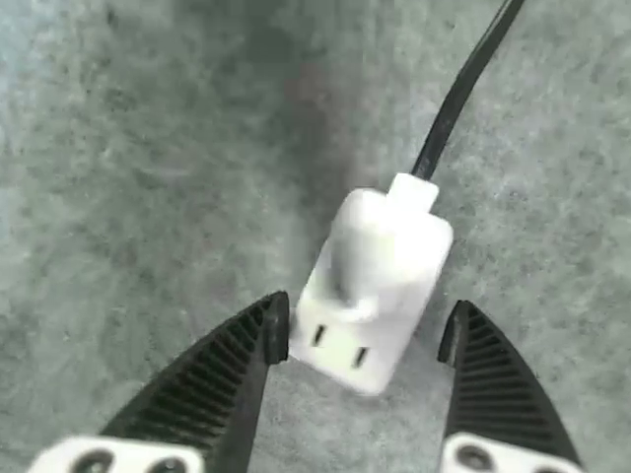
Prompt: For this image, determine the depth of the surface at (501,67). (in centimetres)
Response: Roughly 12.7 centimetres.

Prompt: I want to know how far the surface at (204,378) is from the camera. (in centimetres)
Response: Its depth is about 9.4 centimetres.

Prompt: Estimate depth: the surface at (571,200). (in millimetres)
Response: 130 millimetres or so.

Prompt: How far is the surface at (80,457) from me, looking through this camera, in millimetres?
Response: Maybe 70 millimetres.

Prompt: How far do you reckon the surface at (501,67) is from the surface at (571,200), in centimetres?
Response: About 4.3 centimetres apart.

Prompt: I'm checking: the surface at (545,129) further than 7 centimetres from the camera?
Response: yes

